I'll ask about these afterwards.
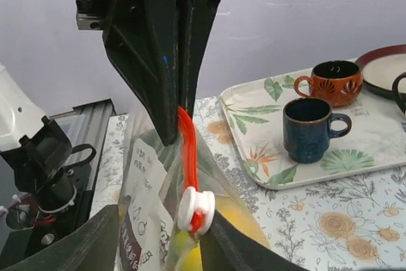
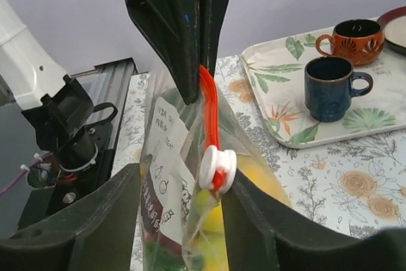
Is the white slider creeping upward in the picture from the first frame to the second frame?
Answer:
yes
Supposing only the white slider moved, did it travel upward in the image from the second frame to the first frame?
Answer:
no
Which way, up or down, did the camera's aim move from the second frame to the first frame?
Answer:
up
